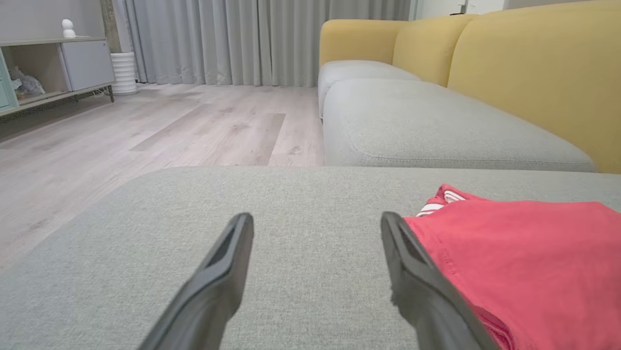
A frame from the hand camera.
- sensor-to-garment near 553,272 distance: 8 inches
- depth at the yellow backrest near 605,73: 28 inches
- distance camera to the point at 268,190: 15 inches
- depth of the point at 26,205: 43 inches
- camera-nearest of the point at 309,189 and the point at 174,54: The point at 309,189
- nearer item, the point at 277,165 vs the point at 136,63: The point at 277,165
